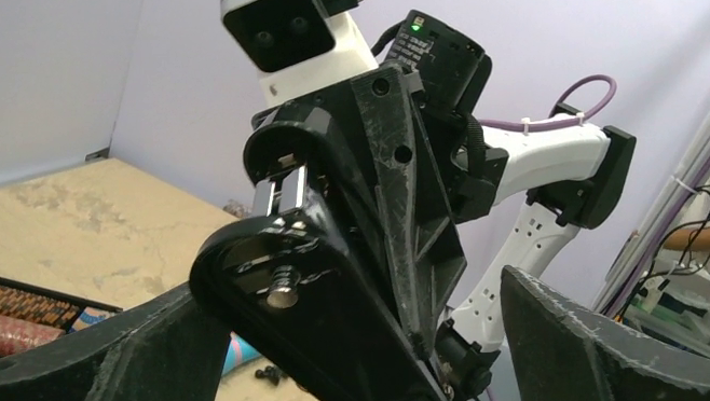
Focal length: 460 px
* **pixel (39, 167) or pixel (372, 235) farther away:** pixel (39, 167)
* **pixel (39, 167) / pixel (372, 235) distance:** 90cm
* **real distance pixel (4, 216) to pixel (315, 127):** 76cm
